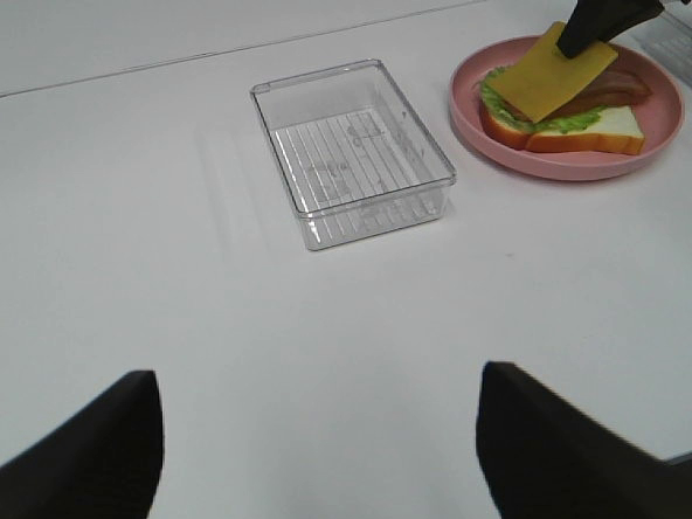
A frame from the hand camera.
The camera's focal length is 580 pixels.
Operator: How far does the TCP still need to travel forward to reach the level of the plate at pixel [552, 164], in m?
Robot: about 0.385 m
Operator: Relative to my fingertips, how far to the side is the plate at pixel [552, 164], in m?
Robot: right by 0.207 m
